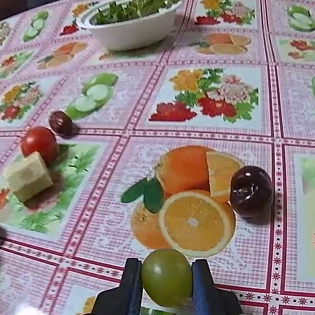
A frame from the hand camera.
1. Looking at the picture, what's the actual width of the dark red fruit @ (250,192), in m?
0.026m
2. the depth at the dark red fruit @ (250,192)?
A) 0.153m B) 0.334m C) 0.032m D) 0.070m
A
3. how far between the small green round fruit @ (167,281) and the dark red fruit @ (250,192)
A) 0.119m B) 0.071m C) 0.198m D) 0.331m
B
